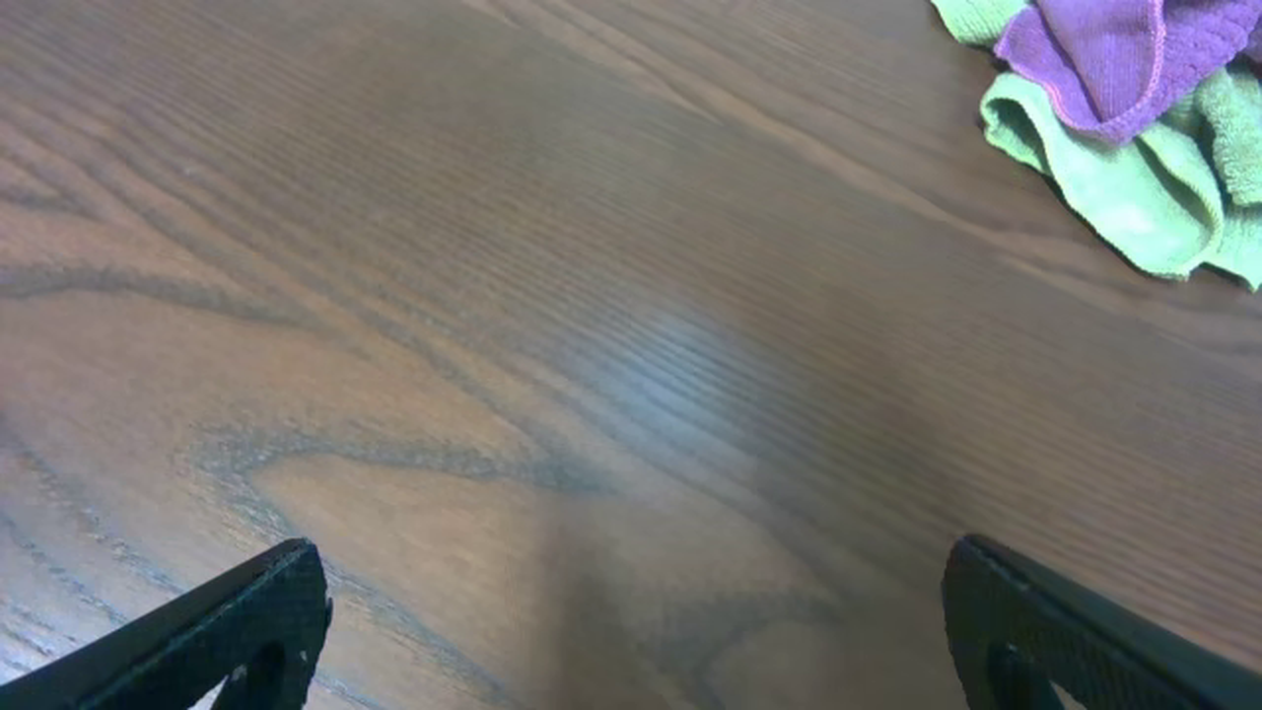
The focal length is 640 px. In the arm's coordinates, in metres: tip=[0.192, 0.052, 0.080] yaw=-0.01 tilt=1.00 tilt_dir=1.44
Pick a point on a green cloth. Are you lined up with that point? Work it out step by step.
Green cloth: pixel (1164, 190)
Spot straight below the gripper: (562, 660)
Gap right in the picture ≈ 0.287 m
Gap up in the picture ≈ 0.218 m
Picture right, in the arm's axes = (cos(yaw), sin(yaw)) = (cos(-0.01), sin(-0.01)) = (1.000, -0.010)
Picture up, in the arm's axes = (-sin(yaw), cos(yaw)) = (0.010, 1.000)
Move = gap right × picture right + gap up × picture up = 0.287 × (1.000, -0.010) + 0.218 × (0.010, 1.000) = (0.289, 0.215) m
Goal = tip + move = (0.192, 0.052) + (0.289, 0.215) = (0.481, 0.267) m
Length of the move = √(0.289² + 0.215²) = 0.360 m
Lined up (within 0.02 m)? 0.360 ≥ 0.02, so no
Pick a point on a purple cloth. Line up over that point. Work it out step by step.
Purple cloth: pixel (1115, 56)
Spot straight below the gripper: (562, 660)
Gap right in the picture ≈ 0.234 m
Gap up in the picture ≈ 0.252 m
Picture right, in the arm's axes = (cos(yaw), sin(yaw)) = (cos(-0.01), sin(-0.01)) = (1.000, -0.010)
Picture up, in the arm's axes = (-sin(yaw), cos(yaw)) = (0.010, 1.000)
Move = gap right × picture right + gap up × picture up = 0.234 × (1.000, -0.010) + 0.252 × (0.010, 1.000) = (0.237, 0.250) m
Goal = tip + move = (0.192, 0.052) + (0.237, 0.250) = (0.429, 0.302) m
Length of the move = √(0.237² + 0.250²) = 0.344 m
Lined up before moving (within 0.02 m)? 0.344 ≥ 0.02, so no
